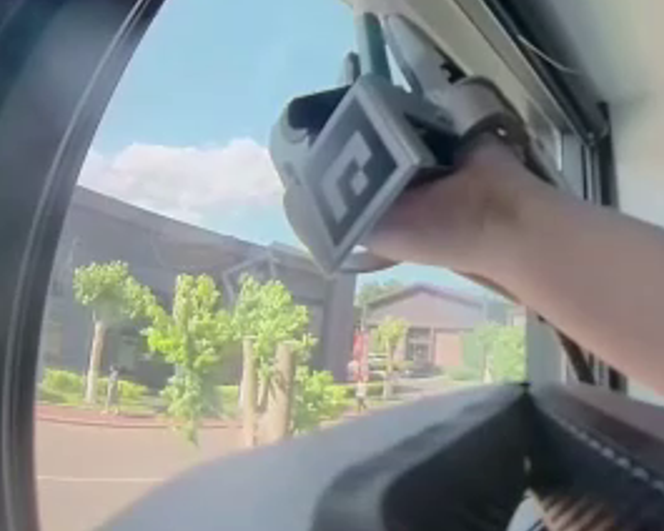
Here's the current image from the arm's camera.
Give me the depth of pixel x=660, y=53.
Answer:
447 millimeters
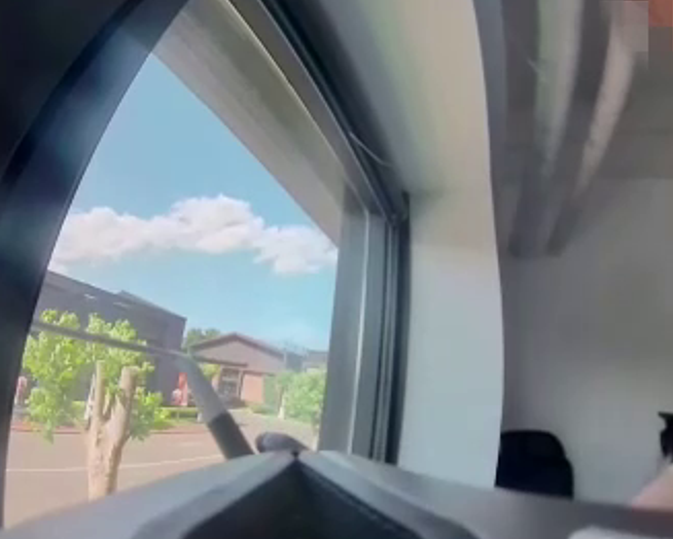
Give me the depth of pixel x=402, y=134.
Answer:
744 millimeters
